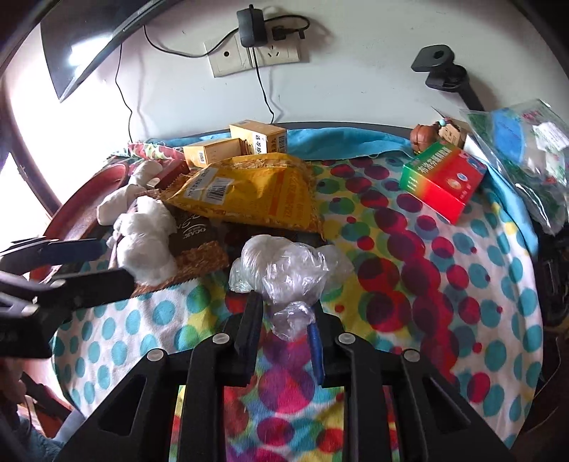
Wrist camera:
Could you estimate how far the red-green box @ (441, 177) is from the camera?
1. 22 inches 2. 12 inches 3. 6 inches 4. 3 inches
3
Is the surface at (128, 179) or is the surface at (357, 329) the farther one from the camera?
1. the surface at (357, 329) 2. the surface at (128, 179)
2
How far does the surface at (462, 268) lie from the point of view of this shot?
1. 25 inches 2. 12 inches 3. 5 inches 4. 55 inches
3
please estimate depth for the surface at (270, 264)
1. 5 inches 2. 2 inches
1
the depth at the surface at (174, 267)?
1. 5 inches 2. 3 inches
1
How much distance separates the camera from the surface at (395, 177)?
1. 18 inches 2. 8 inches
2
